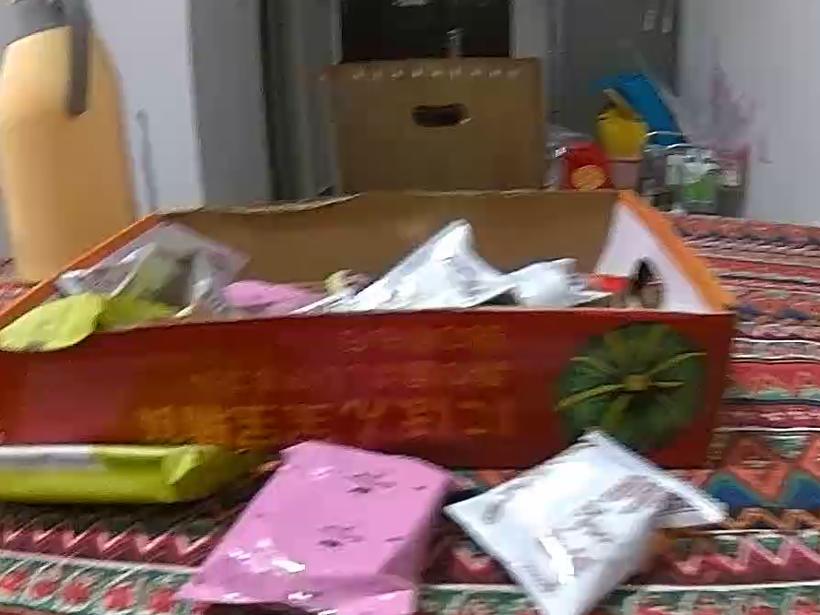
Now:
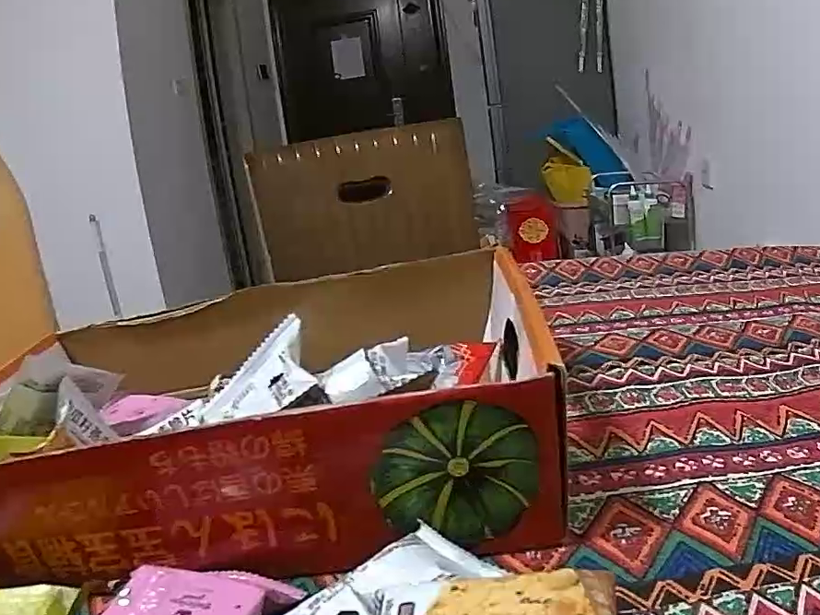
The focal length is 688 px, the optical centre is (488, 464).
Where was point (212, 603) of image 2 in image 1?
[394, 482]
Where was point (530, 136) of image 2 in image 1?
[588, 85]
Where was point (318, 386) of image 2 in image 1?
[512, 289]
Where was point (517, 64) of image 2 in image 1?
[585, 13]
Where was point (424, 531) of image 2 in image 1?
[595, 437]
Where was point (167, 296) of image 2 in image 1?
[206, 200]
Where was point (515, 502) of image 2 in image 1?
[675, 423]
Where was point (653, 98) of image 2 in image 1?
[719, 66]
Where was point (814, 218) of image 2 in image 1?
out of view
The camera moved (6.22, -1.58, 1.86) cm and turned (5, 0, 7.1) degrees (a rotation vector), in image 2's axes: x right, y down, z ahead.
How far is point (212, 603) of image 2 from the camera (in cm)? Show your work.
In image 1: (394, 482)
Lens distortion: too large to triangulate
Depth by eye ≈ 21.5 cm
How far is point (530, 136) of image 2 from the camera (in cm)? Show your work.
In image 1: (588, 85)
Lens distortion: too large to triangulate
Depth by eye ≈ 276.3 cm
